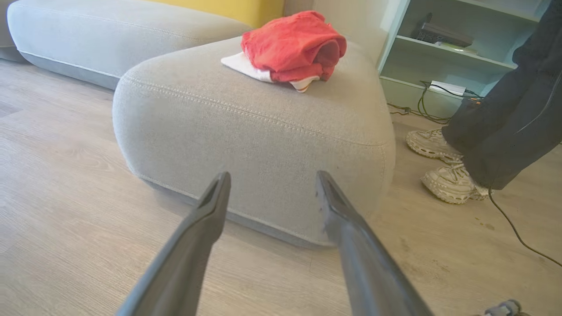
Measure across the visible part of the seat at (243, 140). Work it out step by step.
True span ≈ 55.1 cm
Edges: (116, 137), (395, 145)
Span in the image = √((395 - 116)² + (145 - 137)²) = 279 px
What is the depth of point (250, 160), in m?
0.37
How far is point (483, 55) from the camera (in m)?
1.27
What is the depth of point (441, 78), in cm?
138.1
